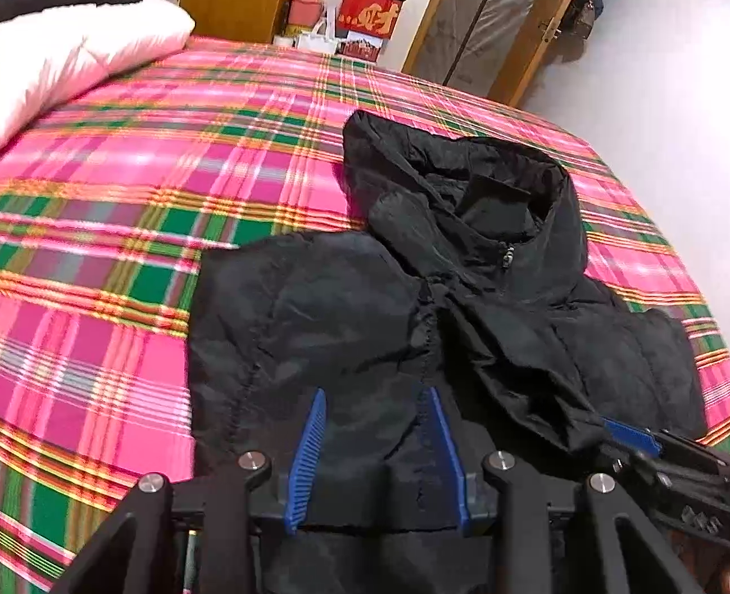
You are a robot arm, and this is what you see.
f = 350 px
(1) Where in the image can you see a bed?
Solution: 97,255
(2) Where in the image do you see a black jacket, and how far from the camera (in inches)?
Solution: 379,323, 7 inches
(3) Can the camera see the folded sleeve right now?
Solution: Yep.
